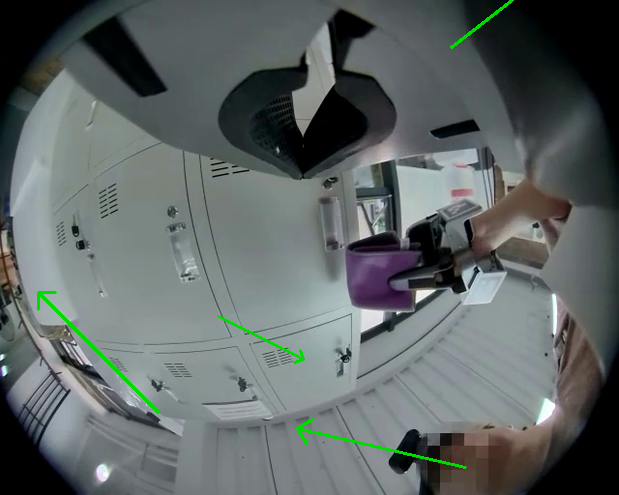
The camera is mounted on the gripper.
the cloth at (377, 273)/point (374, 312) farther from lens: point (374, 312)
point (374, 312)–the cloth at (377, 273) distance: 154.7 cm
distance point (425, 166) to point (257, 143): 218.5 cm
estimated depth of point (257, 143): 6.1 cm
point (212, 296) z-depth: 24.6 cm
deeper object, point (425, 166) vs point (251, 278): point (425, 166)
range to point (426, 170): 127.1 cm
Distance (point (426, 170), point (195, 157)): 205.7 cm
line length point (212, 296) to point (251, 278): 8.7 cm
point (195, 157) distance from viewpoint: 19.5 cm
